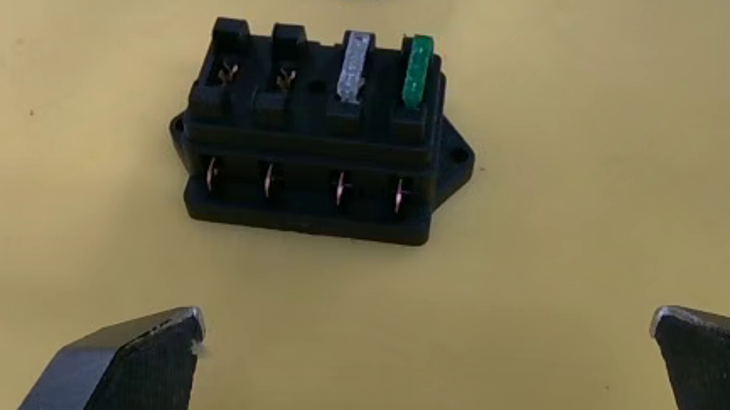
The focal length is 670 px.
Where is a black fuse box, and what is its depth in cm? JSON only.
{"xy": [304, 135], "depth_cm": 15.3}
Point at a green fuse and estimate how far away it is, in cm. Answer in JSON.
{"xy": [420, 58], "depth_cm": 15.4}
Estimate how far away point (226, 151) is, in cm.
15.7
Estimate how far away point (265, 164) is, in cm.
16.0
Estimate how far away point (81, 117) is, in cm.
18.7
